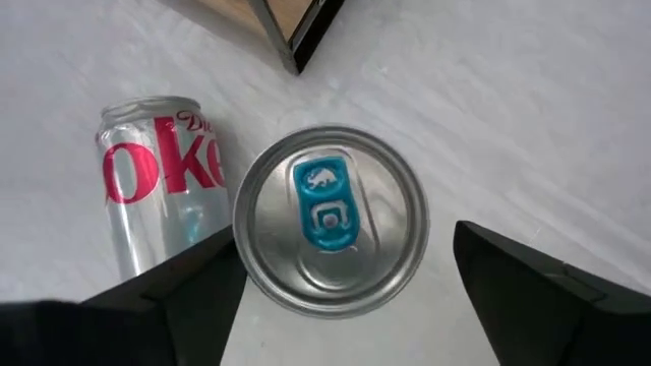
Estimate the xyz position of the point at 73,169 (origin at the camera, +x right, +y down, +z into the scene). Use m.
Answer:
(-0.185, -0.010, 0.240)

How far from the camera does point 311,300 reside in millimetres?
87

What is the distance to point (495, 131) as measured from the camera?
208 mm

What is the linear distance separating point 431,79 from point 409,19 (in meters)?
0.042

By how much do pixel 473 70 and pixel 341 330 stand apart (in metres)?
0.191

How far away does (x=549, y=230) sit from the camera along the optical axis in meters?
0.205

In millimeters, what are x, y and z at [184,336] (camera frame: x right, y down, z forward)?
(-26, 28, 60)

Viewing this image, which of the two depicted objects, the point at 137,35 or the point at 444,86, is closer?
the point at 444,86

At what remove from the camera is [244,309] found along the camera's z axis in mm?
226

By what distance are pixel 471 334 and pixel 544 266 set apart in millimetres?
160

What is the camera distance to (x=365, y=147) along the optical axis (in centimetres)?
8.7

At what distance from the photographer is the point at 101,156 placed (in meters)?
0.168

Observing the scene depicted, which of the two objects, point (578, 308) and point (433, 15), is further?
point (433, 15)

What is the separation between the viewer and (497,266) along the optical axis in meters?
0.088

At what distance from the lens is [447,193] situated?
21.1cm

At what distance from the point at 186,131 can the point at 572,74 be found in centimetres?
23.2

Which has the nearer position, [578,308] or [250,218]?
[578,308]
